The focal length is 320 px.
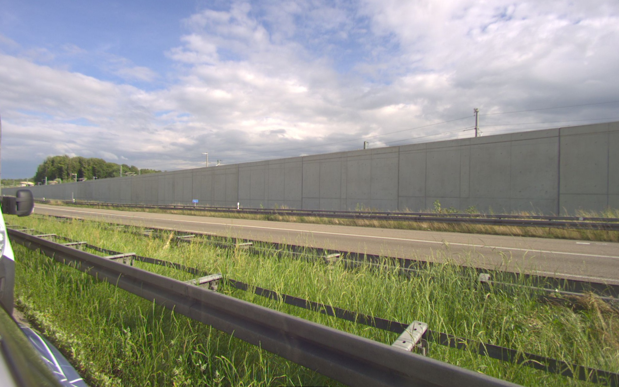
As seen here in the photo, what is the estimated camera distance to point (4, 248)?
365 cm

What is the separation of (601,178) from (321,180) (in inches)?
765

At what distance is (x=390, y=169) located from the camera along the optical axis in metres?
25.9

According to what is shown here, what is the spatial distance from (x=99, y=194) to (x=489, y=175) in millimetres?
71915

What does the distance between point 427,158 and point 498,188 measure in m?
5.07

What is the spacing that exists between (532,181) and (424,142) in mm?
7194

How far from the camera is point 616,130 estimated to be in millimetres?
17484

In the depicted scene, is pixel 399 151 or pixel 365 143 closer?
pixel 399 151

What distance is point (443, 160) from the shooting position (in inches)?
916

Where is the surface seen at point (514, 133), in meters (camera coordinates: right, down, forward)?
(13.38, -3.64, 20.51)

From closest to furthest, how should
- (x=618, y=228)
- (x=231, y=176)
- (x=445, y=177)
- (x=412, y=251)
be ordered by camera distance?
1. (x=412, y=251)
2. (x=618, y=228)
3. (x=445, y=177)
4. (x=231, y=176)

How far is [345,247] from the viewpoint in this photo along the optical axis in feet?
34.7

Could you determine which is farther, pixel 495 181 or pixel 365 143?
pixel 365 143

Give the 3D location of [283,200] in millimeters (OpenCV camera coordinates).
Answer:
(-2248, 798, 33399)

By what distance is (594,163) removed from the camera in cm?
1809

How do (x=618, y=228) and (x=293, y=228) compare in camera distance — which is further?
(x=293, y=228)

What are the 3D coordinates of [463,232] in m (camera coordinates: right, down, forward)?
(8.12, 1.97, 16.44)

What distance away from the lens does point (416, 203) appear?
24.5m

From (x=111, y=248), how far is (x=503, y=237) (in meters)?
15.0

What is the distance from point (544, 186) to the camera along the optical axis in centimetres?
1950

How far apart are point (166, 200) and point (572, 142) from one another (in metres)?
47.8

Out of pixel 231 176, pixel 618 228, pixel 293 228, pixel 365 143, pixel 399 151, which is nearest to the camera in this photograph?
pixel 618 228

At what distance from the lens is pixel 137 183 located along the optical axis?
183 ft
